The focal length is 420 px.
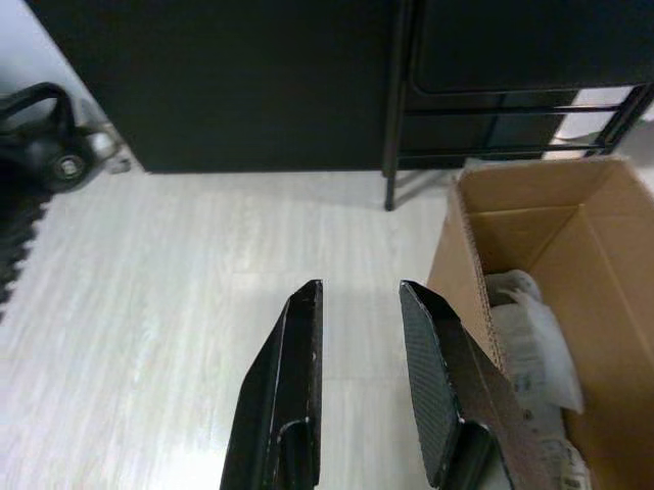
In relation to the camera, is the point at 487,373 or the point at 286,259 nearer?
the point at 487,373

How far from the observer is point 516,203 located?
1.606ft

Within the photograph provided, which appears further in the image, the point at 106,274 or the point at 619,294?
the point at 106,274

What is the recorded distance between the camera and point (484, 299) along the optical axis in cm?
35.4

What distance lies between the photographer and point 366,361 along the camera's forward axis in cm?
74.5

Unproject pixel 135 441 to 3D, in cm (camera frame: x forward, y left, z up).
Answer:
(71.1, 33.0, -34.7)

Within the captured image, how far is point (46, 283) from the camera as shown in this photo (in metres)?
0.89

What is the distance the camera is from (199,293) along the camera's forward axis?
33.25 inches

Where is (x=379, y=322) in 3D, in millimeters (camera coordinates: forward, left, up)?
(783, -99, -154)

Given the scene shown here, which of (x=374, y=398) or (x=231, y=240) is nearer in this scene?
(x=374, y=398)

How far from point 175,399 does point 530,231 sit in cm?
64.8

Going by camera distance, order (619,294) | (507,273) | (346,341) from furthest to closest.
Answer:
(346,341) → (507,273) → (619,294)

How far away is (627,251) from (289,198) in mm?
659

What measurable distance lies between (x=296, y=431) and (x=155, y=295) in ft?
2.83

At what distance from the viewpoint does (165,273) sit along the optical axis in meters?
0.88

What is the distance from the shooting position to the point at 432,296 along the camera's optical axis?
3.73 inches

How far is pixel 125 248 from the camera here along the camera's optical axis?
0.92m

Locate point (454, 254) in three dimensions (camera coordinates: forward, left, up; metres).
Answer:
(0.448, -0.137, -0.016)

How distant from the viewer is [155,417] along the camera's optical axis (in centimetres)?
72.9

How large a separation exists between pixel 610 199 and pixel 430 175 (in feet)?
1.69

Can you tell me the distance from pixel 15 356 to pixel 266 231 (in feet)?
1.80

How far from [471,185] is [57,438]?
0.80m

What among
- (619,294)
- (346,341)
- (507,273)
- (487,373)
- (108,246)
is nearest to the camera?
(487,373)
